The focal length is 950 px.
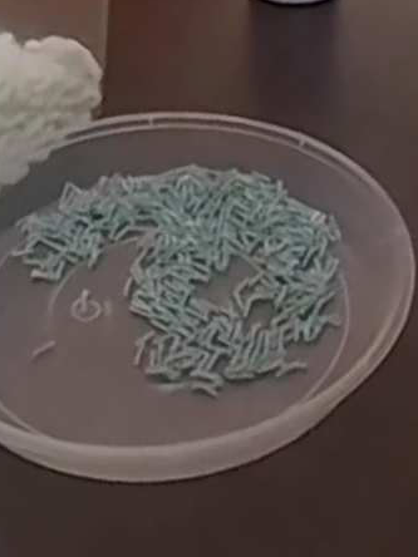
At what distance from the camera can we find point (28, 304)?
0.479 m

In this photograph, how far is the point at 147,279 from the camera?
1.596 feet

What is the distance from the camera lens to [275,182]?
52.8 cm

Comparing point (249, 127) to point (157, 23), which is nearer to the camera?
point (249, 127)

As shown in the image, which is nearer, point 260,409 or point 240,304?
point 260,409

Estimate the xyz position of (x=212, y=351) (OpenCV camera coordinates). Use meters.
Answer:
(0.002, 0.033, 0.446)

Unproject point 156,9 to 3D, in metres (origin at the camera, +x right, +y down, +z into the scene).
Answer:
(-0.044, -0.223, 0.773)

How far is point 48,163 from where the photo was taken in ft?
1.849

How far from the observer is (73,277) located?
492mm

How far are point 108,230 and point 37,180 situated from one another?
72 millimetres

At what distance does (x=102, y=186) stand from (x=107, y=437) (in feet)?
0.543

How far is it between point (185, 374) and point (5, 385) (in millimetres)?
82

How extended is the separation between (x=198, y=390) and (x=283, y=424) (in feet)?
0.171

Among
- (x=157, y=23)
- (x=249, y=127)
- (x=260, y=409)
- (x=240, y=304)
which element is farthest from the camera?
(x=157, y=23)

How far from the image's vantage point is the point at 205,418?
428mm

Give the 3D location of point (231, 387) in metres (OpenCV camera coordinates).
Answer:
(0.010, 0.048, 0.432)

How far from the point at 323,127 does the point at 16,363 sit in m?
0.455

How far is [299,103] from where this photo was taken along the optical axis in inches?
32.10

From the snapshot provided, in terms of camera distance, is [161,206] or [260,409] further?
[161,206]

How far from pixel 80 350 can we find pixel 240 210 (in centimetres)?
12.4

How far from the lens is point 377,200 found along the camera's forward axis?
18.92 inches

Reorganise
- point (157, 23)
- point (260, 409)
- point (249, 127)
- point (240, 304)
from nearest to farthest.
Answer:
point (260, 409) < point (240, 304) < point (249, 127) < point (157, 23)

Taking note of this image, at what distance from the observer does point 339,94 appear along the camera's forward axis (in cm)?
81.1
